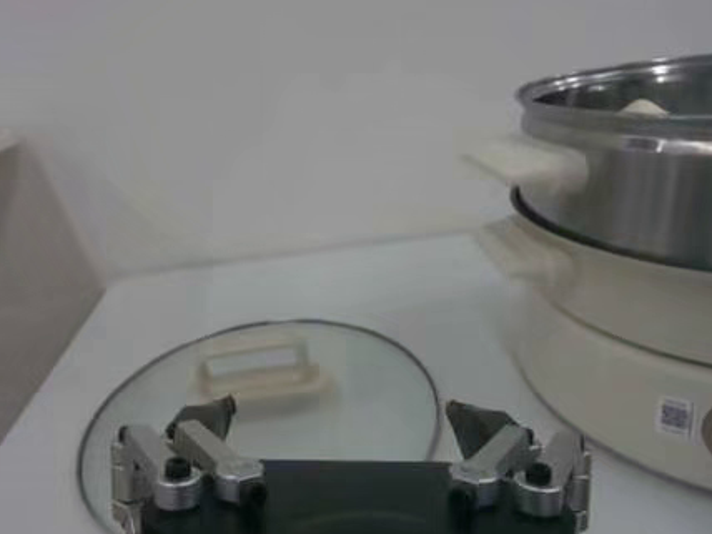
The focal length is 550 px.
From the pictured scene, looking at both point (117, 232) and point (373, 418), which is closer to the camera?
point (373, 418)

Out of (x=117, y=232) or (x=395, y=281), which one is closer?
(x=395, y=281)

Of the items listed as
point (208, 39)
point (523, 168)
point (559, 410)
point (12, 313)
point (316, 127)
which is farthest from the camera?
point (12, 313)

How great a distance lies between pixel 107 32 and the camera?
594mm

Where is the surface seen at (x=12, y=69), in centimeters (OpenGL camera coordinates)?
(-39.0, 22.4, -59.6)

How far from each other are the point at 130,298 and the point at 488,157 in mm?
473

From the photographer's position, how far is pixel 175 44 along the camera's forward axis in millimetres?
607

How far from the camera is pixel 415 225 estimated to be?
0.73 metres

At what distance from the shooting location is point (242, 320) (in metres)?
0.57

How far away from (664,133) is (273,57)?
469 mm

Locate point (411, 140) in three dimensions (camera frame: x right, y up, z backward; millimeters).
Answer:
(68, 156, -684)

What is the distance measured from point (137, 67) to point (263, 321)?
32.9 centimetres

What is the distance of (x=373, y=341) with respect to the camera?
20.11 inches

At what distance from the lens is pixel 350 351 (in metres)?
0.50

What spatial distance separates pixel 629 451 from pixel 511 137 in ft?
0.69

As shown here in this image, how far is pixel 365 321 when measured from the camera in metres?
0.55

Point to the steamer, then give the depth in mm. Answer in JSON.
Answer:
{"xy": [694, 200], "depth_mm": 265}

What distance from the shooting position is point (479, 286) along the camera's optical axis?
59.0 centimetres
